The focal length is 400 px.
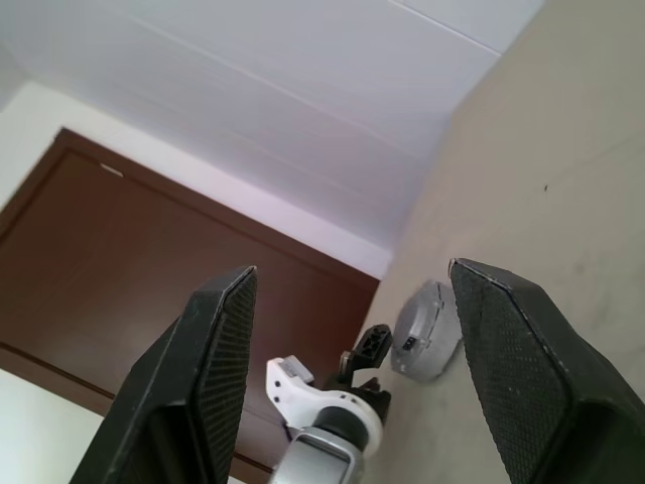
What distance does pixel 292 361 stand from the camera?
38.6 cm

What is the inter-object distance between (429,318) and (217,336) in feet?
0.925

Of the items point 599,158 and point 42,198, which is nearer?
point 599,158

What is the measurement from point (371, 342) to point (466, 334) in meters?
0.324

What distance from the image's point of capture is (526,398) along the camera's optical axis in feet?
0.222

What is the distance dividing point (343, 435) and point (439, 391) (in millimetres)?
91

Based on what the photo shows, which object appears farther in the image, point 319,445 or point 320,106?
point 320,106

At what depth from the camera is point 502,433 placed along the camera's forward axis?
0.075 metres

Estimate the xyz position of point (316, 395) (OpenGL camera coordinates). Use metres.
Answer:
(-0.001, -0.133, -0.341)

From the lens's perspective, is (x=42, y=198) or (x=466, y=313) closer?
(x=466, y=313)

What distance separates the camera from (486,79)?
725mm

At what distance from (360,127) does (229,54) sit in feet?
1.116

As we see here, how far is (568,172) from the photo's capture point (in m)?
0.314

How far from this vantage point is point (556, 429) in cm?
6.0

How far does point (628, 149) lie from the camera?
0.255 meters

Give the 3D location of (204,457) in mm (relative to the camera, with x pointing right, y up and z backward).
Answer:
(-18, -35, -63)

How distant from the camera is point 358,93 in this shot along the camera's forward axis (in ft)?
2.867

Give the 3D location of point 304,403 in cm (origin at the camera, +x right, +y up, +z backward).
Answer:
(-1.1, -14.2, -34.4)

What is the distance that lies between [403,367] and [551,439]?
29.0 centimetres

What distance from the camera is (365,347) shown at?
0.407m

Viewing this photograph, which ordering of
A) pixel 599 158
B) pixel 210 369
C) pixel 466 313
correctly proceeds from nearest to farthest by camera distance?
1. pixel 210 369
2. pixel 466 313
3. pixel 599 158

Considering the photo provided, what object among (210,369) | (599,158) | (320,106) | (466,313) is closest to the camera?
(210,369)

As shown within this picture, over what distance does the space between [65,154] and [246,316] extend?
134.5 cm
